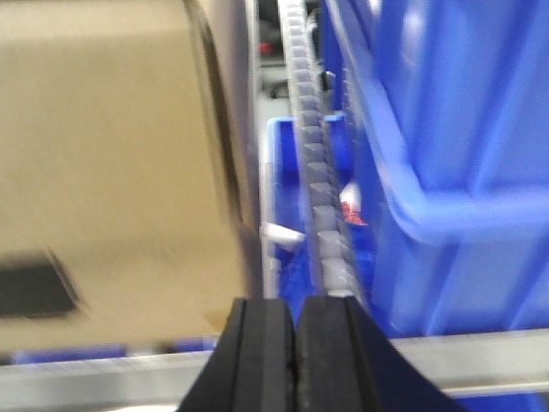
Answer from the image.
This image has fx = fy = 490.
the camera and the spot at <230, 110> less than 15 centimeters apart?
no

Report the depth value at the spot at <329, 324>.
roughly 9.8 centimeters

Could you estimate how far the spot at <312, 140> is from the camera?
roughly 57.8 centimeters

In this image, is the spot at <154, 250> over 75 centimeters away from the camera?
no

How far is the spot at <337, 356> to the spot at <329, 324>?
roughly 0.9 centimeters

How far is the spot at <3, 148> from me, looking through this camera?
roughly 26.5 centimeters

